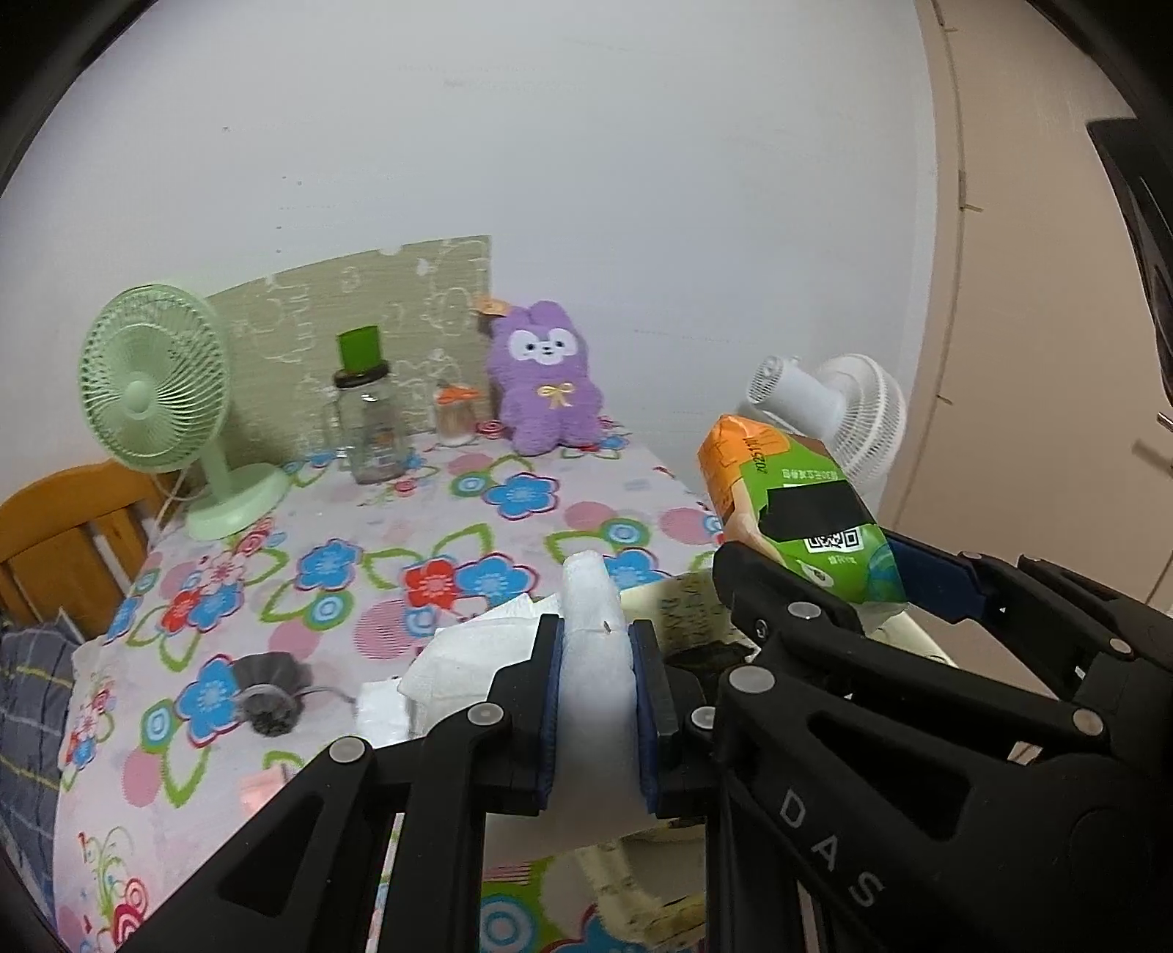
The purple plush rabbit at column 551, row 405 has a width of 5 inches.
The z-distance from the camera to the purple plush rabbit at column 551, row 405 is 22 inches.
